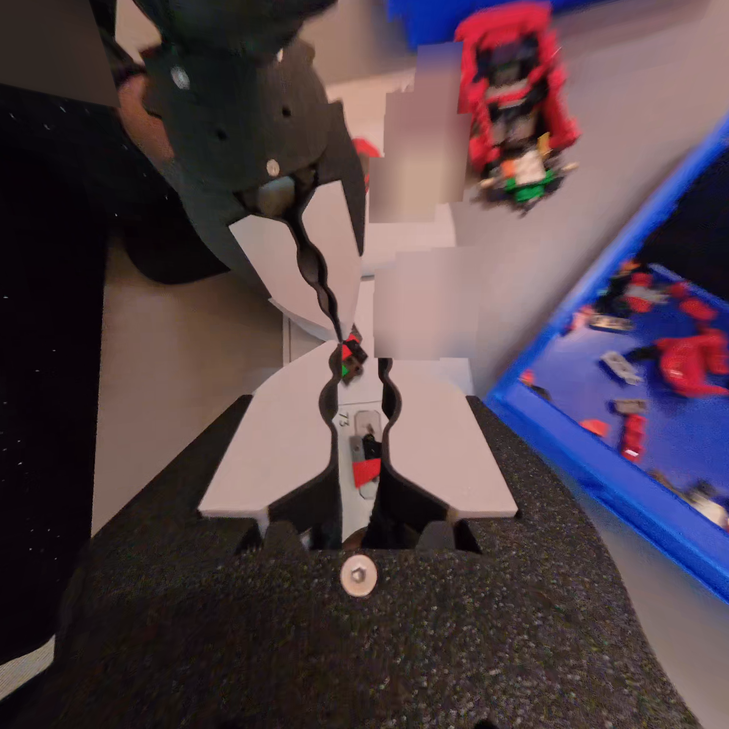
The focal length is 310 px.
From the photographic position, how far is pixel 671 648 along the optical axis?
156mm

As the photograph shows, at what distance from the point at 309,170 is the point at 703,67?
1.050 ft

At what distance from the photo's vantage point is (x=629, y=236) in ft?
0.35

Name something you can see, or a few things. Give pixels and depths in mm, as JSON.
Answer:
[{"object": "half-built red car model", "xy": [513, 118], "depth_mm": 231}]

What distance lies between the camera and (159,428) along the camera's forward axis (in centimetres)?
21.7

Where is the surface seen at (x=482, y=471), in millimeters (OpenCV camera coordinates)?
(27, 25, 71)

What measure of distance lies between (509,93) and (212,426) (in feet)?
0.99

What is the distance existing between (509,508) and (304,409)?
0.185ft

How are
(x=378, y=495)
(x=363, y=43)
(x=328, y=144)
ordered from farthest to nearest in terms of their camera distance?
(x=363, y=43), (x=378, y=495), (x=328, y=144)

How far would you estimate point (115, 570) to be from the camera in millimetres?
54

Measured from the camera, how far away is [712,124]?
21.9 centimetres

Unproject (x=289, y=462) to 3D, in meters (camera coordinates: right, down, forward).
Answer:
(-0.018, 0.023, 0.073)

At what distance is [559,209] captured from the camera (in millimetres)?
220

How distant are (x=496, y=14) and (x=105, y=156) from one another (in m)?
0.29

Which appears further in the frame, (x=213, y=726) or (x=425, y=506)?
(x=425, y=506)

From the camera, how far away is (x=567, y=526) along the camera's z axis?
0.198 ft

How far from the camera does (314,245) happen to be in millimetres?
169

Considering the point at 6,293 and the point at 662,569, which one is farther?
the point at 6,293
